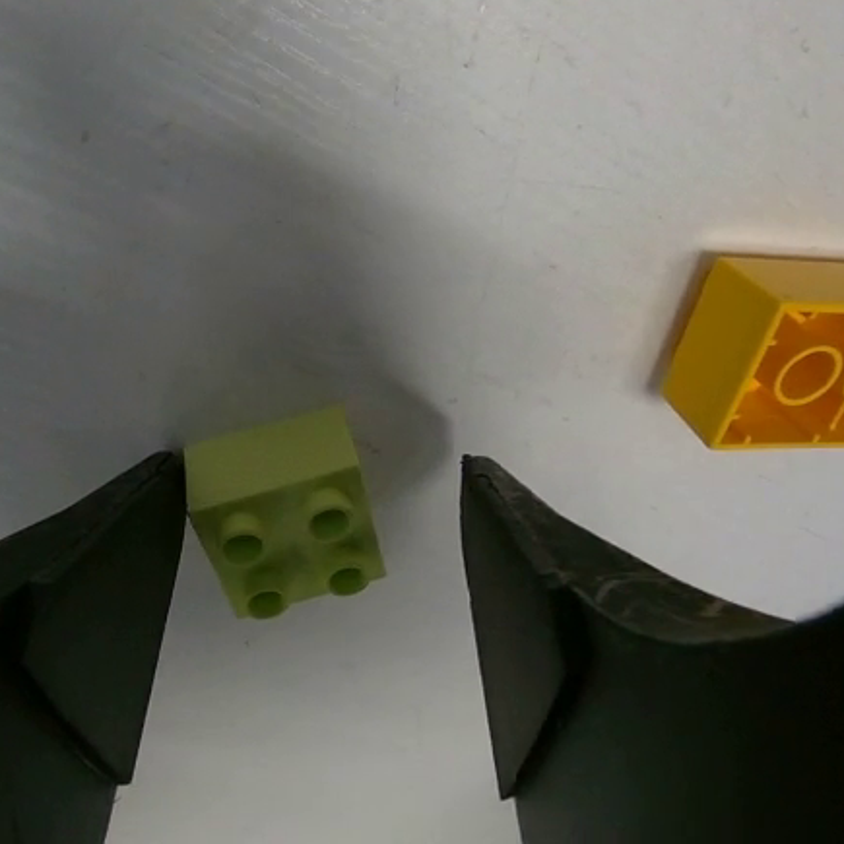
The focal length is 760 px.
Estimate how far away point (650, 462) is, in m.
0.176
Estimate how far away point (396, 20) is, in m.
0.112
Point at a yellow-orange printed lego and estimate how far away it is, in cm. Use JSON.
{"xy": [798, 354], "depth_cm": 13.5}
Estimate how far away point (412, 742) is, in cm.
22.3
